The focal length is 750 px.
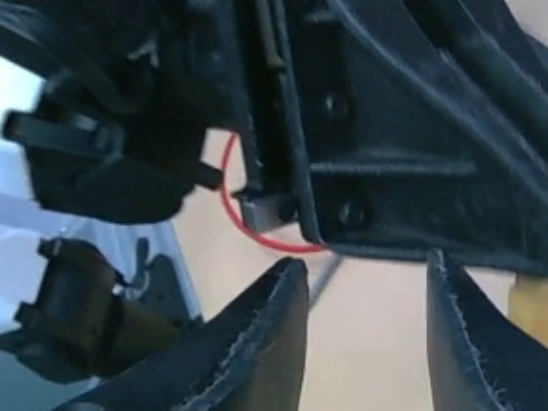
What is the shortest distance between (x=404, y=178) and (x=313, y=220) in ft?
0.09

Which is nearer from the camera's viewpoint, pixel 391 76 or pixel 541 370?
pixel 541 370

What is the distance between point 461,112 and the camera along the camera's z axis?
0.17 metres

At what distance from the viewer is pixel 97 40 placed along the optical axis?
258mm

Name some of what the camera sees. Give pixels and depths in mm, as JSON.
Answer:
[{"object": "yellow plug", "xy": [539, 305], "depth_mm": 172}]

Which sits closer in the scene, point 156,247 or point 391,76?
point 391,76

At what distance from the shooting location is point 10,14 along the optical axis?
249 mm

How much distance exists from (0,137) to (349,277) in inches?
10.80

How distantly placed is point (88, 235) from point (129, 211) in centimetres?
47.4

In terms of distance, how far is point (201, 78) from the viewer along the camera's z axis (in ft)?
0.85

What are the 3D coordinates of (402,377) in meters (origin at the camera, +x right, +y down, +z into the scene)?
(0.079, 0.105, 0.453)

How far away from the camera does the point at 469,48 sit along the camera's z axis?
0.18m

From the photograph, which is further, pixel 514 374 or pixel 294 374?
pixel 294 374

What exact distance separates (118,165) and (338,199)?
0.431ft

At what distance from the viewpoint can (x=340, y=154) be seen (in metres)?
0.20

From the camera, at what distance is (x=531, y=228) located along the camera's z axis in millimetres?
159

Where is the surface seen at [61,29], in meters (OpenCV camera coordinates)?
(-0.068, -0.057, 0.253)

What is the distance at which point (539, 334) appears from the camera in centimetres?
17.3
